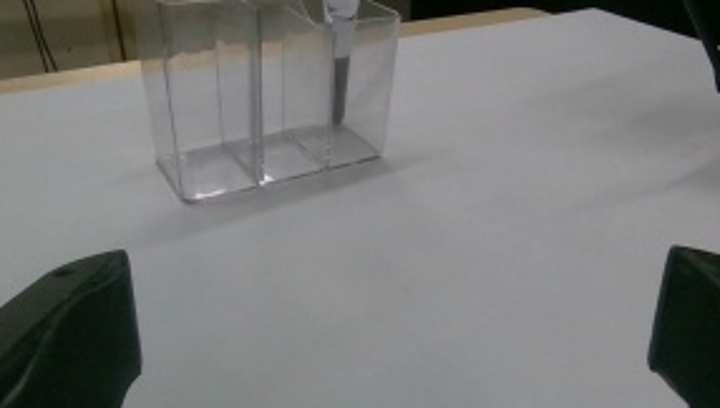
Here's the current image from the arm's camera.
Query: Which one is more in the foreground, the point at (524, 341) or the point at (650, 127)?
Result: The point at (524, 341) is the nearer one.
Query: Which one is more in the foreground, the point at (283, 26) or the point at (255, 391)?
Result: The point at (255, 391) is the nearer one.
Query: Which one is more in the foreground, the point at (149, 321) or the point at (572, 260)?
Result: The point at (149, 321) is the nearer one.
Query: Is the point at (557, 399) less than 9 centimeters out from the lens? Answer yes or no.
Result: no
Query: How far from the point at (572, 260) is the point at (149, 321)? Use centimetres.
Result: It comes to 19.7 centimeters.
